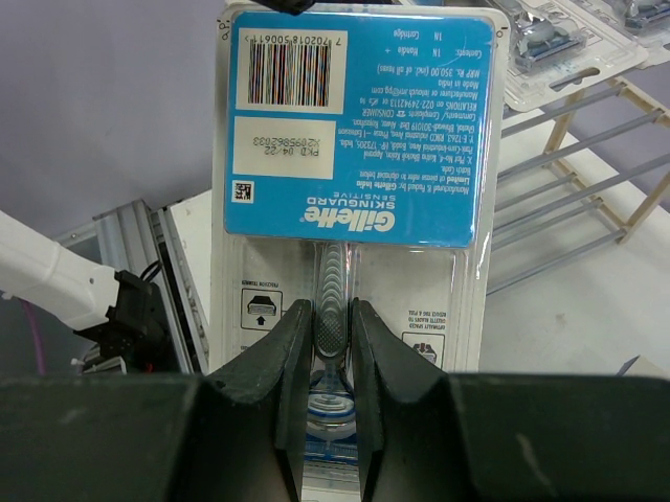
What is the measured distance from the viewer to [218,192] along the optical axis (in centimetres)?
14.5

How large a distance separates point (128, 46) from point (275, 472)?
639 mm

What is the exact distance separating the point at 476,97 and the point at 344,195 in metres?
0.048

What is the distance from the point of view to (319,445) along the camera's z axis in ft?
0.487

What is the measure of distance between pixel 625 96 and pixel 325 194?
556 millimetres

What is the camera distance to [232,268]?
6.02 inches

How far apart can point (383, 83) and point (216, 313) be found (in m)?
0.100

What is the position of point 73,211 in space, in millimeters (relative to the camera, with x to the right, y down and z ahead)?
(-452, -66, 711)

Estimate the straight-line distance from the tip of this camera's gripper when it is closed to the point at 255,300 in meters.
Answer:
0.026

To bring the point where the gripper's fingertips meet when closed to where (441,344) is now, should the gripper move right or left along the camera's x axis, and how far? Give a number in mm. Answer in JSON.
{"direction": "right", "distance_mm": 42}

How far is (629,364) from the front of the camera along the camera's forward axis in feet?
1.509

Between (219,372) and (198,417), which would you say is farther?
(219,372)

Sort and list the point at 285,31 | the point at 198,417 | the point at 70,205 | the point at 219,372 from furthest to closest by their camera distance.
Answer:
the point at 70,205 > the point at 285,31 > the point at 219,372 > the point at 198,417

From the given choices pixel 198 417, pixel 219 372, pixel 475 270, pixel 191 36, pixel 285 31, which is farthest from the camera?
pixel 191 36

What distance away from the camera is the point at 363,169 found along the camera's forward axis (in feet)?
0.413

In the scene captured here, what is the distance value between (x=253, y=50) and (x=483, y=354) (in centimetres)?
50.8

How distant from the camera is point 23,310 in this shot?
0.634 m

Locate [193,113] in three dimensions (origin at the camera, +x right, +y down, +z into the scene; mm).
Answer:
(-228, -222, 668)

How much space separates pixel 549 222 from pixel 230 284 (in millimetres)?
605

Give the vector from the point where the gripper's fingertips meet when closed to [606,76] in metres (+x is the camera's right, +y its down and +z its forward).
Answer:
(0.187, -0.135, 0.124)

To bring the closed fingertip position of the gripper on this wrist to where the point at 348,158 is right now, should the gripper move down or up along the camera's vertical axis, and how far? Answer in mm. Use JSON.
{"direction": "up", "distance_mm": 47}

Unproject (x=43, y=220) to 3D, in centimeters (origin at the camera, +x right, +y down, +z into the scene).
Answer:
(-49.6, -5.1, 69.8)

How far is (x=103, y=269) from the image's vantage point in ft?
1.513

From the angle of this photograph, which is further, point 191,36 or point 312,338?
point 191,36

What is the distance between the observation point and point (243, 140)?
0.128m

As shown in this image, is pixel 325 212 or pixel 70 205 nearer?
pixel 325 212

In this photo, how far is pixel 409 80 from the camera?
0.121m
